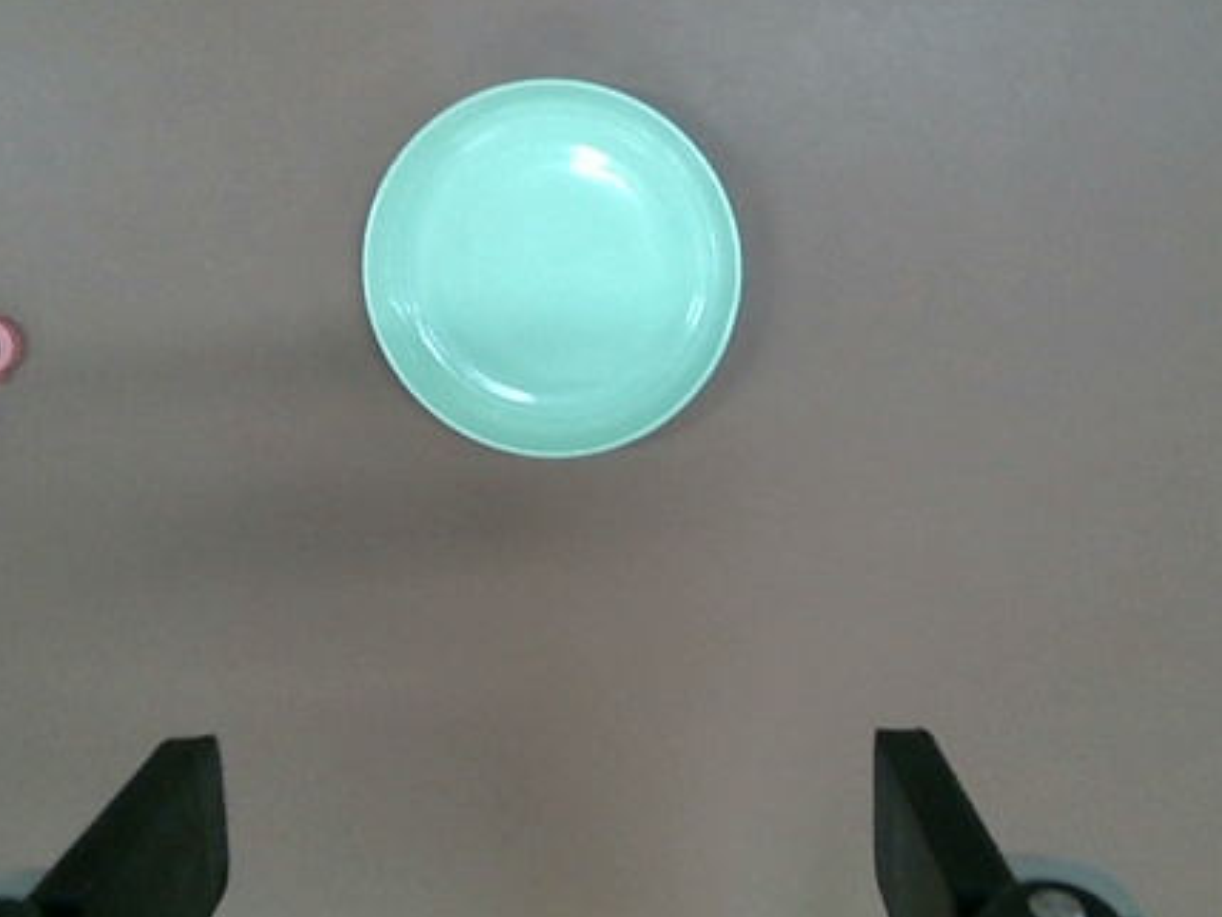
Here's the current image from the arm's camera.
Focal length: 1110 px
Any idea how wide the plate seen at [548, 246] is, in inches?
around 7.8 inches

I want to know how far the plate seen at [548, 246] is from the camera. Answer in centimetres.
around 59.6 centimetres

